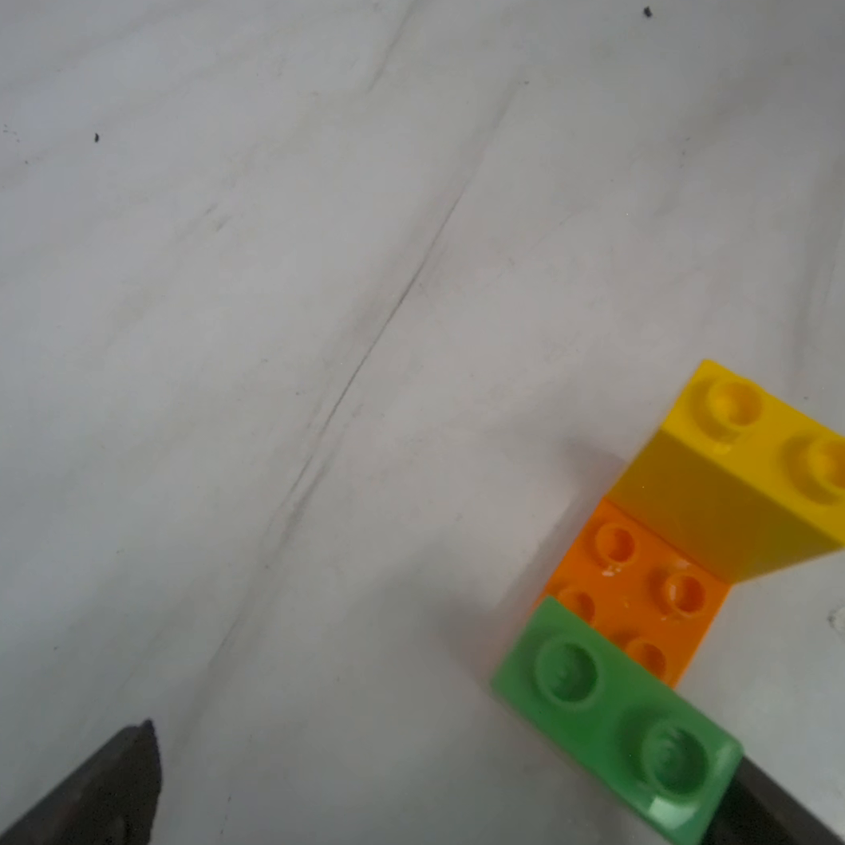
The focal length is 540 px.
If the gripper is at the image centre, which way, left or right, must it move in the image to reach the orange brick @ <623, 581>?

right

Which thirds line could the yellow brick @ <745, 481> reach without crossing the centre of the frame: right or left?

right

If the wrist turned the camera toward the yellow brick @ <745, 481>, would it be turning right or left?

right

